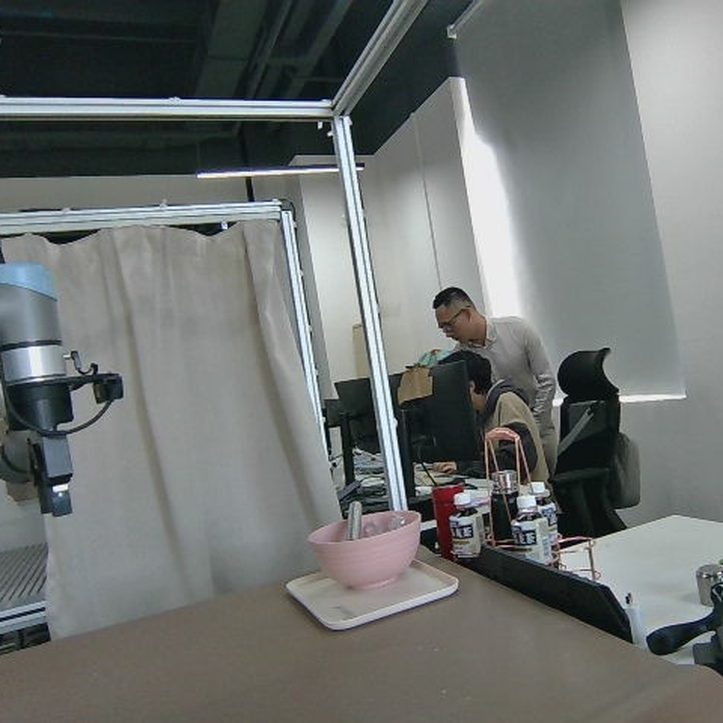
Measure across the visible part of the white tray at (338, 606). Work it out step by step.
Actual span ≈ 25.7 cm
Opposite edges: (304, 604), (456, 585)
Apparent span = √((456 - 304)² + (604 - 585)²) = 153 px
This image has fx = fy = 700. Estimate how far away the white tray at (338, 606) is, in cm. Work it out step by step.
Distance from the camera = focal length · actual span / apparent span = 700 · 25.7 / 153 = 117.6 cm
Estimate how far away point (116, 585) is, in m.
1.714
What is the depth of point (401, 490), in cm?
142.6
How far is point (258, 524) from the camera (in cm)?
187.3
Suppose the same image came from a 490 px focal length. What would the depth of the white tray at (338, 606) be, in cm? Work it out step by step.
Distance from the camera = focal length · actual span / apparent span = 490 · 25.7 / 153 = 82.3 cm
